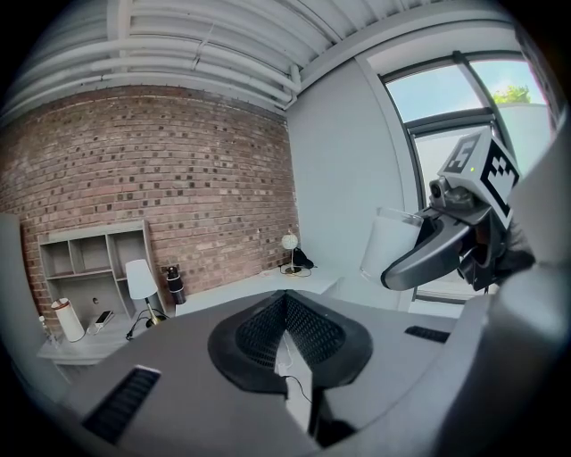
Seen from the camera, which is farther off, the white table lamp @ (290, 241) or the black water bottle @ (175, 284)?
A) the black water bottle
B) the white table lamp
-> B)
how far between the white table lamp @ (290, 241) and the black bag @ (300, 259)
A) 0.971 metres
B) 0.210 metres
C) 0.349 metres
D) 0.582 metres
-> C)
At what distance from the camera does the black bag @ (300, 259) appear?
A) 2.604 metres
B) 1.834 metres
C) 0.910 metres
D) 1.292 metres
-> D)
